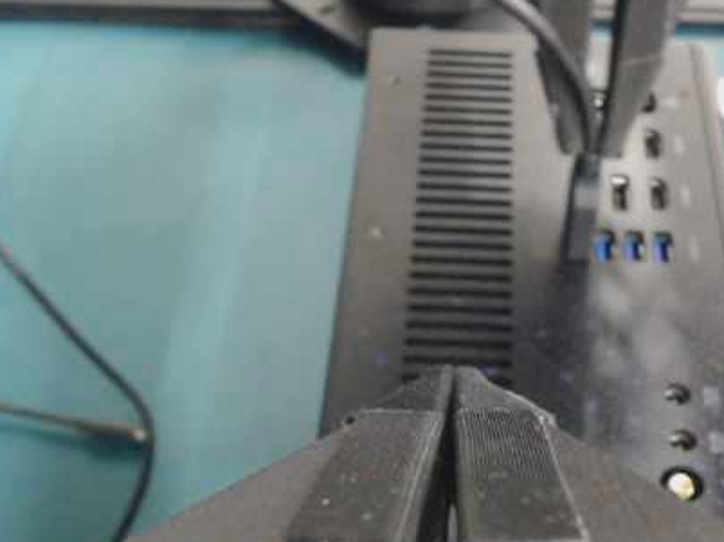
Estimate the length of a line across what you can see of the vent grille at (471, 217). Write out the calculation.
Real span ≈ 3.0 cm
Opposite edges: (413, 217), (512, 217)
Span in the image = 512 - 413 = 99 px
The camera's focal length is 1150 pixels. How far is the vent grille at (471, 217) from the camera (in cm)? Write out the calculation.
Distance = focal length · real span / span in the image = 1150 · 3.0 / 99 = 34.8 cm
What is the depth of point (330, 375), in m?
0.305
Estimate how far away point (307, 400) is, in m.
0.547
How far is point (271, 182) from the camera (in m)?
0.643
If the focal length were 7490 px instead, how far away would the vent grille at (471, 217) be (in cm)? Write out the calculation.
Distance = focal length · real span / span in the image = 7490 · 3.0 / 99 = 227.0 cm
